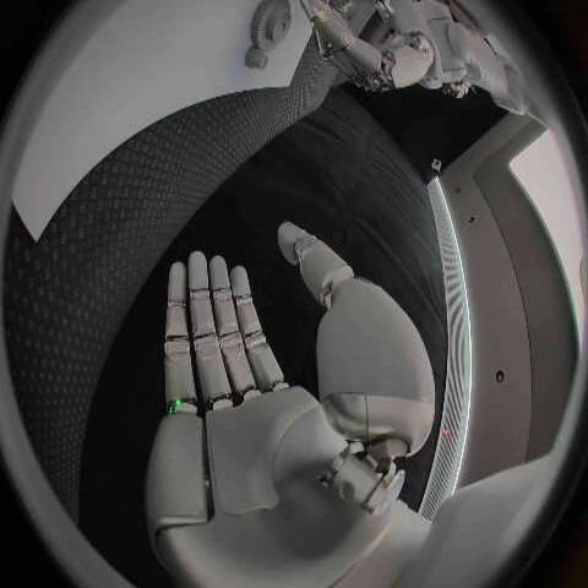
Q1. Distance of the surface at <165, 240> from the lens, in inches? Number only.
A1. 7.3

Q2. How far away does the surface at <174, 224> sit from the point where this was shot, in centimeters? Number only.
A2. 18.8

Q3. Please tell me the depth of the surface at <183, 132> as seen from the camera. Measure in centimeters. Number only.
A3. 11.3

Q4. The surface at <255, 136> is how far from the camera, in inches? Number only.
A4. 9.7

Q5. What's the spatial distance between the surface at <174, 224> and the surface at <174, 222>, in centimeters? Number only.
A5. 0.4

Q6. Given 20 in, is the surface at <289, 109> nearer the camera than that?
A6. yes

